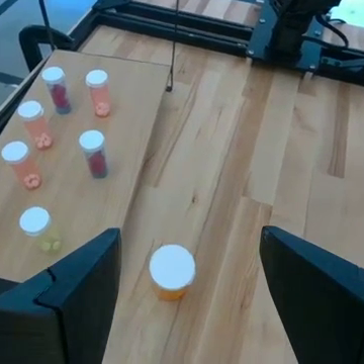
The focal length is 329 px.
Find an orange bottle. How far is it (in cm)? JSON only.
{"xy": [173, 272], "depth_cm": 31.7}
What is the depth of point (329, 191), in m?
0.449
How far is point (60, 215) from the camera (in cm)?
37.4
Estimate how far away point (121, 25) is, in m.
0.642
